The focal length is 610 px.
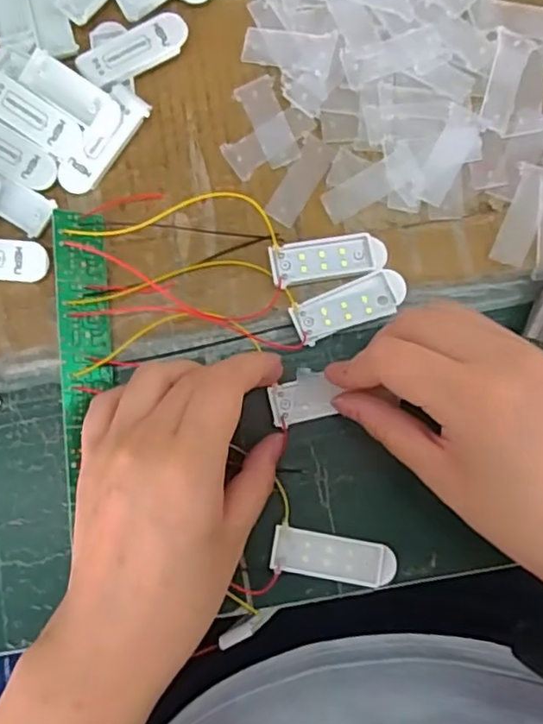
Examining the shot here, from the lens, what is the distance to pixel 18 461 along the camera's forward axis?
0.295 m

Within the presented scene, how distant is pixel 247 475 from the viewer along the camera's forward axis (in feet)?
0.902

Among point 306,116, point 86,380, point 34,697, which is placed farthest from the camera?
point 306,116

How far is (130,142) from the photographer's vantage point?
31.6cm

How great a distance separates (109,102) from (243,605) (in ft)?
0.830

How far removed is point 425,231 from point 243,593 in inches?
7.88

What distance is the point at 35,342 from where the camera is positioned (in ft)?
0.994

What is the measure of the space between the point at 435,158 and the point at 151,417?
0.622 ft

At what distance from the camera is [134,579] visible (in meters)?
0.225

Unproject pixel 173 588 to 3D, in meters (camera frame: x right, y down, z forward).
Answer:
(-0.037, 0.086, 0.228)

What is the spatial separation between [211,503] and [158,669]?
0.221 ft

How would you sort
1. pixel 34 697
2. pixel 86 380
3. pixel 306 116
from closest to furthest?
pixel 34 697 → pixel 86 380 → pixel 306 116

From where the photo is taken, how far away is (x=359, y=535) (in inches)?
11.61

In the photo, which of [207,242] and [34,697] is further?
[207,242]

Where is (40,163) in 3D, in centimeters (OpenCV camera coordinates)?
(-11.8, -10.0, 30.7)

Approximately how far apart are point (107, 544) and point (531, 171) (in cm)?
26.0

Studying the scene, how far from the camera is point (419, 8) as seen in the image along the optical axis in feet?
1.044

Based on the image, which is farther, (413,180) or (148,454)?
(413,180)

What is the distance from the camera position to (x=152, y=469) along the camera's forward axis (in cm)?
22.8

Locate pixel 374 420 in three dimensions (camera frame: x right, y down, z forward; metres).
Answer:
(0.044, 0.026, 0.271)

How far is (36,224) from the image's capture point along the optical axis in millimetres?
305

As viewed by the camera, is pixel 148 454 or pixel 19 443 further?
pixel 19 443

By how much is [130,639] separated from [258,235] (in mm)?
197
